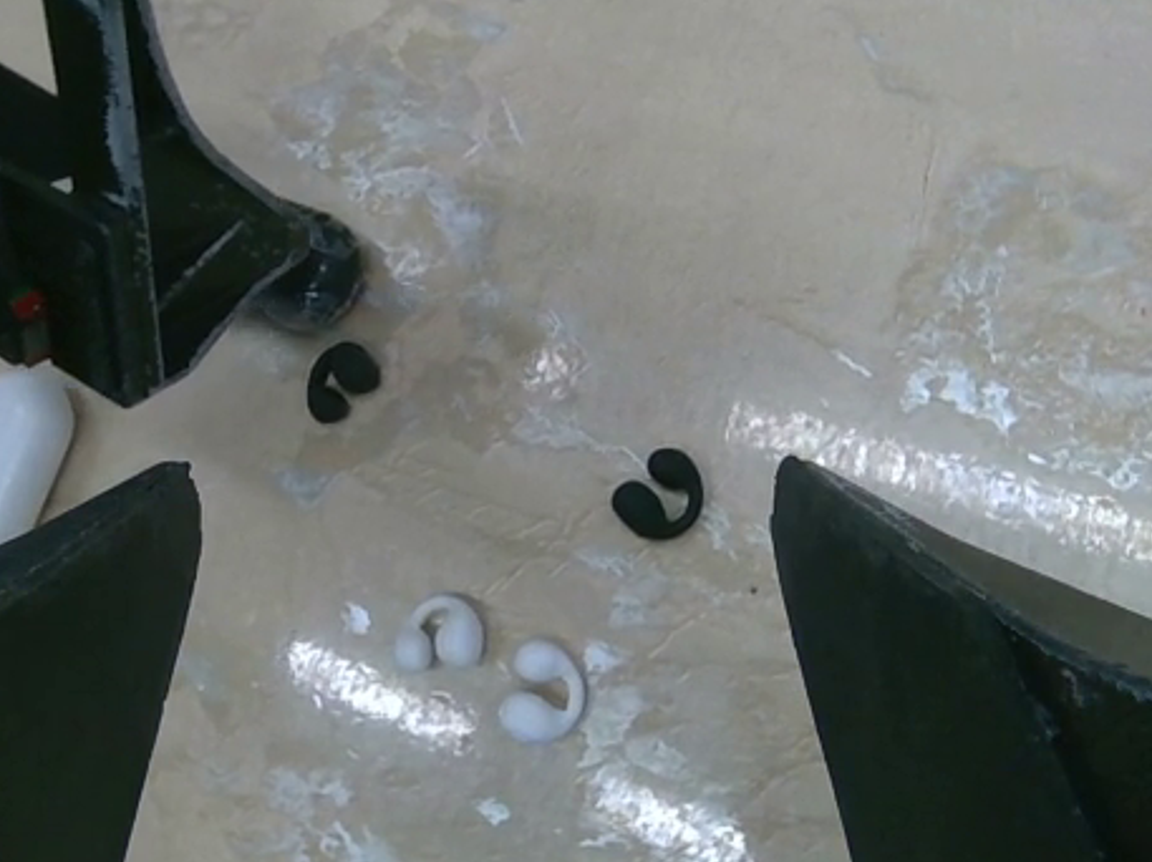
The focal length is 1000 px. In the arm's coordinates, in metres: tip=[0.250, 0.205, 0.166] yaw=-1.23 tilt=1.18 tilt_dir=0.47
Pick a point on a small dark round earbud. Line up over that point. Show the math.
Small dark round earbud: pixel (636, 505)
Going straight down, the gripper lands at: (650, 565)
Gap right in the image ≈ -0.003 m
Gap up in the image ≈ 0.017 m
Image right, in the arm's axes = (cos(yaw), sin(yaw)) = (cos(-1.23), sin(-1.23)) = (0.334, -0.942)
Image up, in the arm's axes = (-sin(yaw), cos(yaw)) = (0.942, 0.334)
Move = gap right · image right + gap up · image up = -0.003 · (0.334, -0.942) + 0.017 · (0.942, 0.334) = (0.015, 0.009) m
New position = tip + move = (0.250, 0.205) + (0.015, 0.009) = (0.265, 0.214) m
Length of the move = √(0.015² + 0.009²) = 0.017 m
Lined up already (within 0.02 m)? 0.017 < 0.02, so yes
